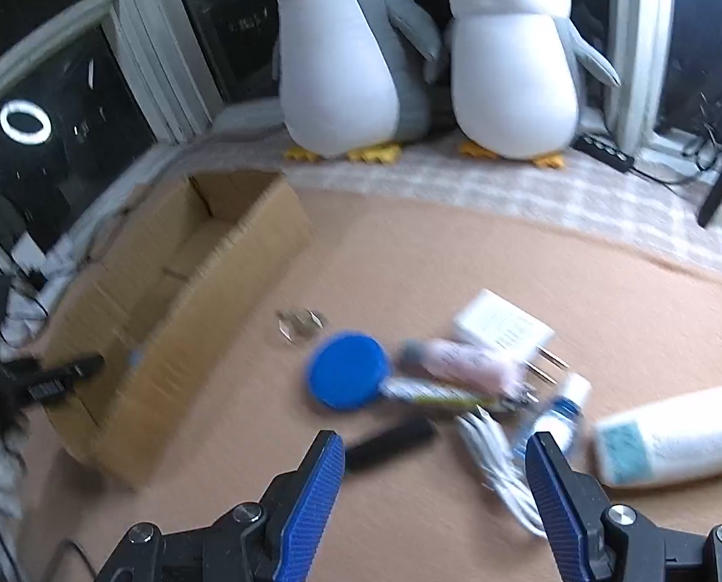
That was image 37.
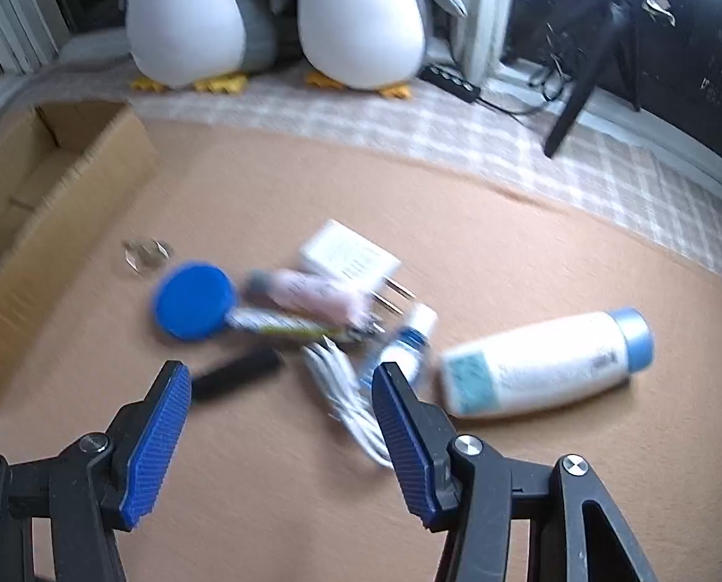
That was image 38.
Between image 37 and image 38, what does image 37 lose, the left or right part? right
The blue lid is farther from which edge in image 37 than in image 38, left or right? left
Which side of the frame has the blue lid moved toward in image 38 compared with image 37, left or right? left
